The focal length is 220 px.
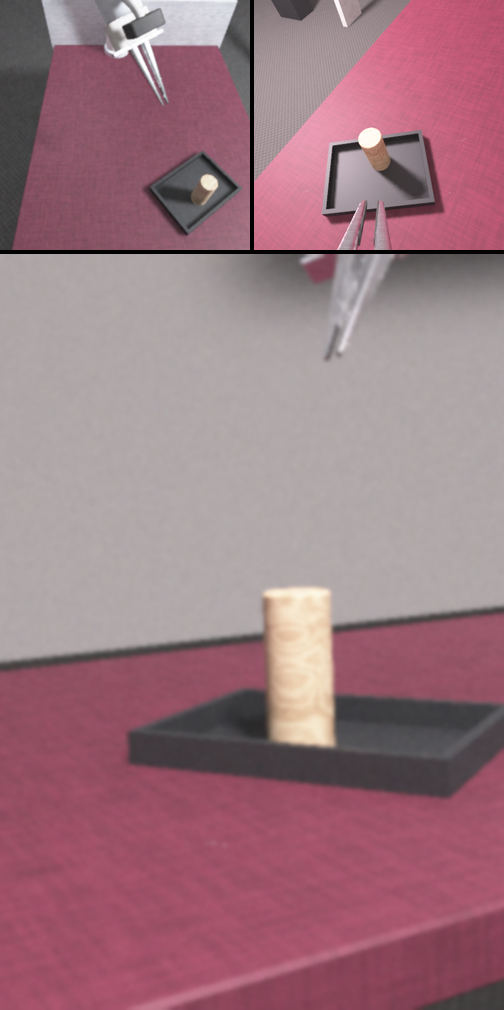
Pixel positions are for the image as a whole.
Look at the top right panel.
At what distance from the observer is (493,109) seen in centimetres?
43.0

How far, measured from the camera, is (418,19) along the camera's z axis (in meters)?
0.657

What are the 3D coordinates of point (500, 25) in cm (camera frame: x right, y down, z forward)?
(32.8, -26.9, 56.7)

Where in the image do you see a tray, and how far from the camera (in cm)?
(374, 184), 39.3 cm

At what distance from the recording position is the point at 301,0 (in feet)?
6.520

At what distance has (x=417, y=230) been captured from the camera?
1.120 feet

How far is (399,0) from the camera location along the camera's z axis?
75.59 inches

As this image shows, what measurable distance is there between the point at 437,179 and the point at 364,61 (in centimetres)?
37.3

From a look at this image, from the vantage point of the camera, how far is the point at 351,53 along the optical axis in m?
1.621

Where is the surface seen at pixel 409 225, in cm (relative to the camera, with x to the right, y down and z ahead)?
(4.9, 15.7, 34.7)

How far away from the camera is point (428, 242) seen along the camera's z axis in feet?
1.082

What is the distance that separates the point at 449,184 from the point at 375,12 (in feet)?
6.150

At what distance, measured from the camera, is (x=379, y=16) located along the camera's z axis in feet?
6.018

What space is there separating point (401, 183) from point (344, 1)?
68.22 inches

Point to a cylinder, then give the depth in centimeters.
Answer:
(375, 149), 33.7 centimeters
